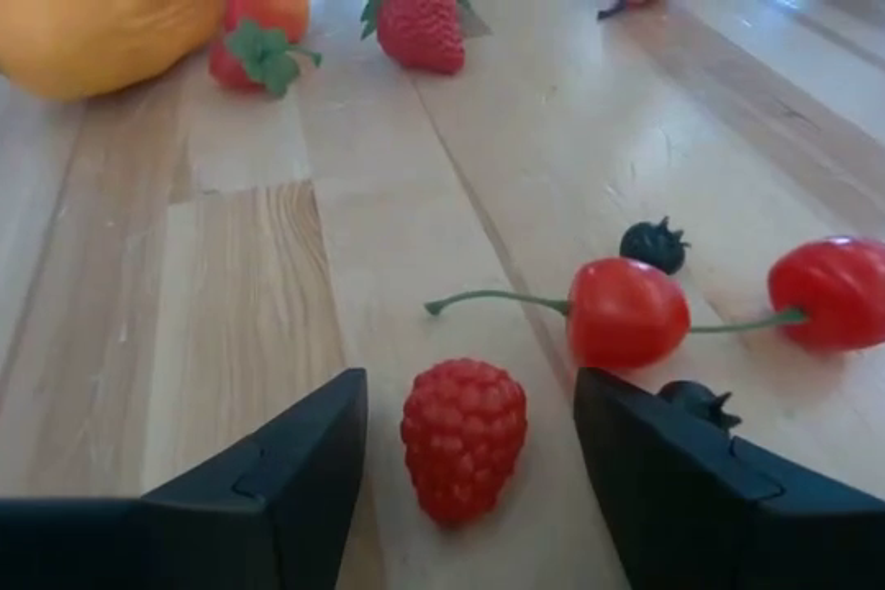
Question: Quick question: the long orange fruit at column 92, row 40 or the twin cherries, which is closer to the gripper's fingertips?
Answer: the twin cherries

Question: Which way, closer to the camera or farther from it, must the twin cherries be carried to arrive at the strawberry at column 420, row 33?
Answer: farther

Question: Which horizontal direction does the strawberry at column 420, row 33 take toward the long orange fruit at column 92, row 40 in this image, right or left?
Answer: left

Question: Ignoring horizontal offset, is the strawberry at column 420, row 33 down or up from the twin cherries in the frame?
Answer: up

